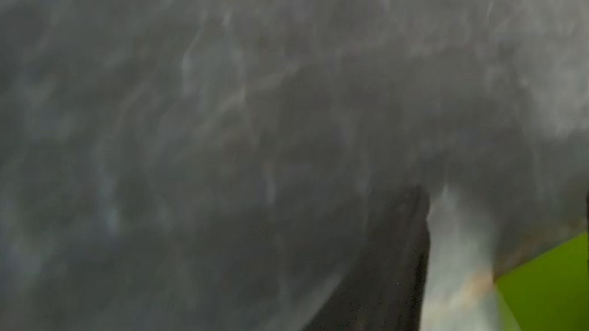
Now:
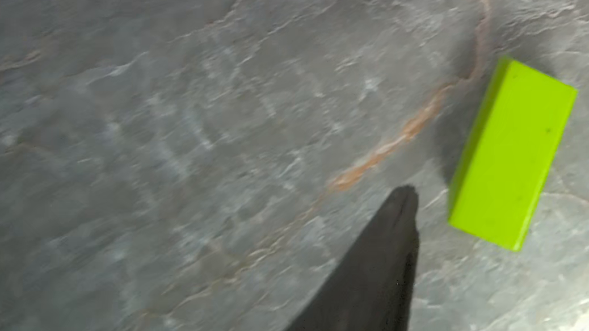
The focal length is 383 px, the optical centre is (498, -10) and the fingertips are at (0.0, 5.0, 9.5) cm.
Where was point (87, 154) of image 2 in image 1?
out of view
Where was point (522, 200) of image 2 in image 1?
out of view
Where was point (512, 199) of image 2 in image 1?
out of view
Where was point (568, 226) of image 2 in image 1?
out of view
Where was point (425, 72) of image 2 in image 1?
[525, 201]
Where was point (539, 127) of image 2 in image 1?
out of view
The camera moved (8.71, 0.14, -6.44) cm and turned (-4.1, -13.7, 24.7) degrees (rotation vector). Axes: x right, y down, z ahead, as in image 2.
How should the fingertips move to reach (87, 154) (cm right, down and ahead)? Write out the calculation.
Match in image 1: out of view, so can't triangulate
Depth by eye ≈ 15.2 cm
Right of the camera ≈ -16.4 cm
Down from the camera ≈ 6.1 cm
From the fingertips = (right, down, depth) - fingertips = (-16.4, 6.1, 15.2) - (0.0, 5.0, 9.5) = (-16.4, 1.1, 5.7) cm
Is that point where the fingertips would close? no
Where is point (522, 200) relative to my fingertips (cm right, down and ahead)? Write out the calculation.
Match in image 1: out of view, so can't triangulate
Depth by eye ≈ 14.3 cm
Right of the camera ≈ 0.9 cm
Down from the camera ≈ 7.3 cm
From the fingertips = (right, down, depth) - fingertips = (0.9, 7.3, 14.3) - (0.0, 5.0, 9.5) = (0.9, 2.3, 4.8) cm
Is that point where the fingertips would close? no
